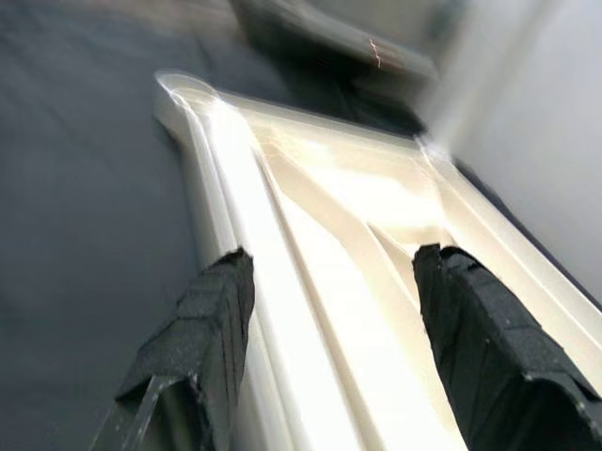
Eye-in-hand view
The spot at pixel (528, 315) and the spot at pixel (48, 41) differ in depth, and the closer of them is the spot at pixel (528, 315).
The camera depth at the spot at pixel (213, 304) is 0.08 m.
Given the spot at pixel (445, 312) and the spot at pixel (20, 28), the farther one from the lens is the spot at pixel (20, 28).
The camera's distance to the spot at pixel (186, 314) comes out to 0.07 m.
